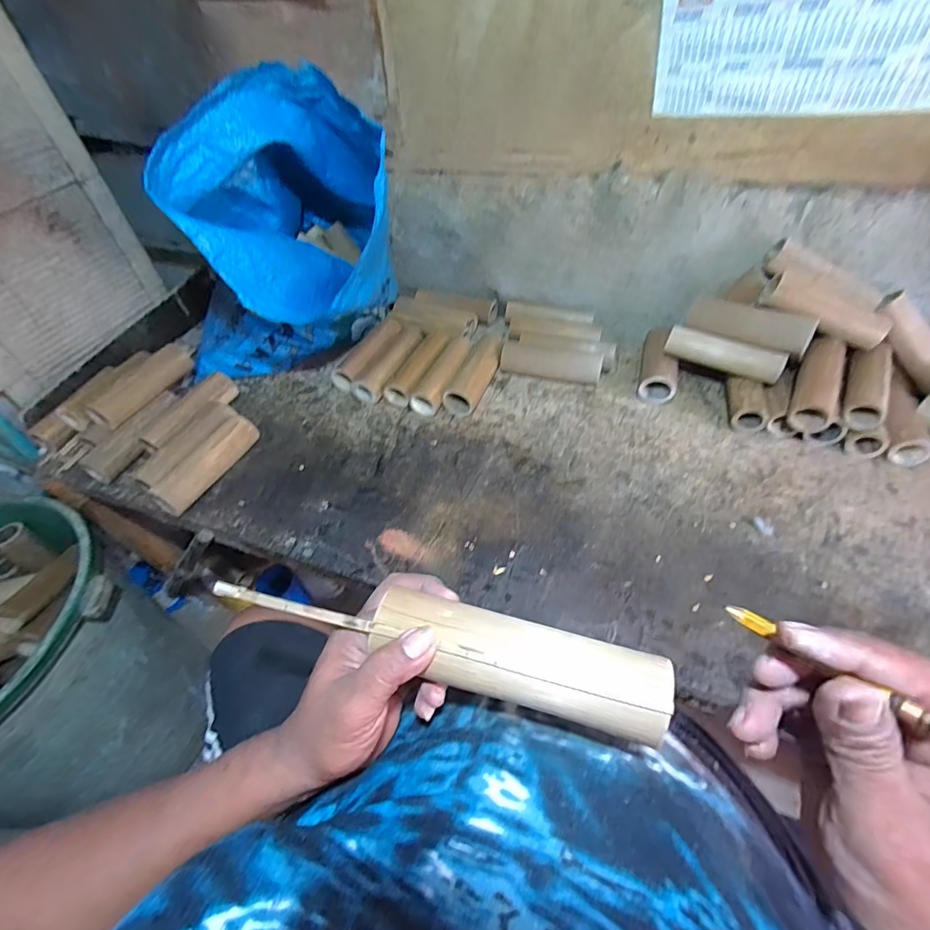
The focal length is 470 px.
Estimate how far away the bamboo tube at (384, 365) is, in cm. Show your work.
Edge pixels: (421, 331), (358, 399)
Real size ≈ 17.7 cm
Size in the image = √((421 − 358)² + (399 − 331)²) = 93 px
Depth = focal length × real size / size in the image = 470 × 17.7 / 93 = 89.5 cm
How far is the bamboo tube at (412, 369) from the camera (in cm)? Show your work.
Edge pixels: (438, 332), (391, 404)
Real size ≈ 16.3 cm
Size in the image = √((438 − 391)² + (404 − 332)²) = 86 px
Depth = focal length × real size / size in the image = 470 × 16.3 / 86 = 89.1 cm
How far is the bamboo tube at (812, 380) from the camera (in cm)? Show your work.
Edge pixels: (830, 337), (806, 437)
Real size ≈ 15.8 cm
Size in the image = √((830 − 806)² + (437 − 337)²) = 103 px
Depth = focal length × real size / size in the image = 470 × 15.8 / 103 = 72.1 cm
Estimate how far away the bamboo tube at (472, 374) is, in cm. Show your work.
Edge pixels: (499, 336), (451, 414)
Real size ≈ 16.8 cm
Size in the image = √((499 − 451)² + (414 − 336)²) = 92 px
Depth = focal length × real size / size in the image = 470 × 16.8 / 92 = 85.8 cm
